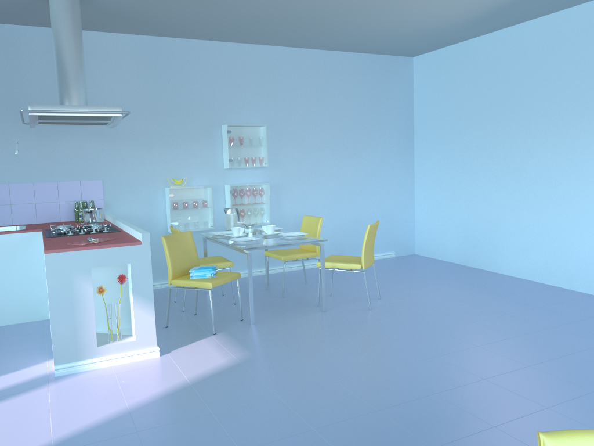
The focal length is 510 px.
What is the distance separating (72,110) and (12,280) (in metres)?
1.57

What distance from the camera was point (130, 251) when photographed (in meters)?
3.19

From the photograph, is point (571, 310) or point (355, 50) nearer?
point (571, 310)

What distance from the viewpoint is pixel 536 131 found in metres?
4.84

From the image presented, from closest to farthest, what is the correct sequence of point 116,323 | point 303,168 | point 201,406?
point 201,406
point 116,323
point 303,168

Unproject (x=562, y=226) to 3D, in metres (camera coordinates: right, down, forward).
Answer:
(2.41, 0.03, 4.66)

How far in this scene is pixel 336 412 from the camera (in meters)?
2.48

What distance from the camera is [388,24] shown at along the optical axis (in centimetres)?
491

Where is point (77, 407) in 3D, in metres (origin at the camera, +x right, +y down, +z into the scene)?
(-1.12, 0.94, 2.63)

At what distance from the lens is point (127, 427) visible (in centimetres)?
240

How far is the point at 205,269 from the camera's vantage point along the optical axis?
386 centimetres

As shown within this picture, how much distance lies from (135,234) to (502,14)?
3.79 meters

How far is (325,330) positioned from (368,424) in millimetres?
1387

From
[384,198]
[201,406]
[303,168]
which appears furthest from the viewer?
[384,198]

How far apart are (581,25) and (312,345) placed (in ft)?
11.8

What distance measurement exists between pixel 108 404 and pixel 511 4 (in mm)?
4350

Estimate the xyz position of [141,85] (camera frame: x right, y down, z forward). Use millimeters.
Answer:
(-1519, -1343, 5016)

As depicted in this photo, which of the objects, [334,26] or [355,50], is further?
[355,50]

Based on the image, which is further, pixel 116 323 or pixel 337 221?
pixel 337 221

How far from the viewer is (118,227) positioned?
13.4ft

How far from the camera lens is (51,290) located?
300cm

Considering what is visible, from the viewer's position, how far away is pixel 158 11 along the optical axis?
4.26m

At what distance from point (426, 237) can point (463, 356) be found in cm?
348
